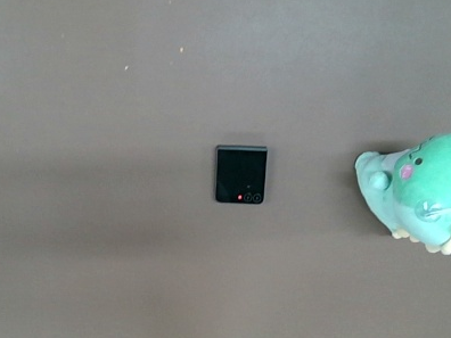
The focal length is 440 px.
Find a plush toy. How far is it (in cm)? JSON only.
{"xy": [432, 191], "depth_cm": 46.5}
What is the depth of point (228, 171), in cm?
63.7
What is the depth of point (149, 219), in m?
0.677
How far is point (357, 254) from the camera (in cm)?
66.9
